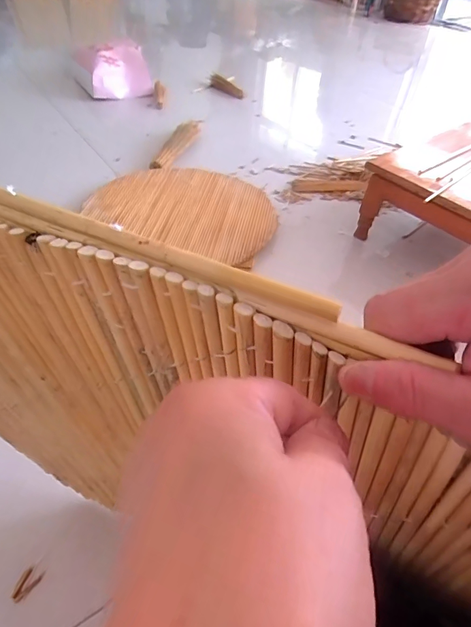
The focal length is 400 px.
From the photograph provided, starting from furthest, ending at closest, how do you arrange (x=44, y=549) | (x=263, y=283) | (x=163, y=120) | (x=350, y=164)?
(x=163, y=120) → (x=350, y=164) → (x=44, y=549) → (x=263, y=283)

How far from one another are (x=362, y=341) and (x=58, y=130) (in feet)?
6.395

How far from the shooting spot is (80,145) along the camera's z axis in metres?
1.644

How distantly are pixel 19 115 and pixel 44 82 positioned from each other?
18.3 centimetres

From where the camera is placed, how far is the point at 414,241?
48.60 inches

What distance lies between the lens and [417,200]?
3.360 ft

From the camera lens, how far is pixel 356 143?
1.776 metres

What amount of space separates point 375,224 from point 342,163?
348 millimetres

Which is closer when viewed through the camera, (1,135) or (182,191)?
(182,191)

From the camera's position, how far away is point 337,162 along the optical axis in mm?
1594

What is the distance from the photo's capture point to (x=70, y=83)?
6.026 feet

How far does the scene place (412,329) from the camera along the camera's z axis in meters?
0.150

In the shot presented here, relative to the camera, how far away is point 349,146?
5.614 ft

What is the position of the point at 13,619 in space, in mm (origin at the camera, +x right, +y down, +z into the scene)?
(-301, 416, 548)

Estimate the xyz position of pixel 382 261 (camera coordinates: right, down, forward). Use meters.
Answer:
(0.430, -0.153, 1.185)

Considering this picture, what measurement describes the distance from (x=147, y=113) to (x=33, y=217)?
1.929 metres

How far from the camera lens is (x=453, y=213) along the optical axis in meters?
0.975

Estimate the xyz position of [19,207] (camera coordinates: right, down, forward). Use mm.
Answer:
(-106, -52, 198)

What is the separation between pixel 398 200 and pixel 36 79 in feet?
5.400

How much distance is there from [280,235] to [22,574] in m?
0.980

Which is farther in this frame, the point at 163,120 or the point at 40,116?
the point at 163,120

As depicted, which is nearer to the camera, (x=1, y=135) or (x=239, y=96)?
(x=1, y=135)

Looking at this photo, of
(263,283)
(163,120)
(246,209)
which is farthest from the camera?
(163,120)
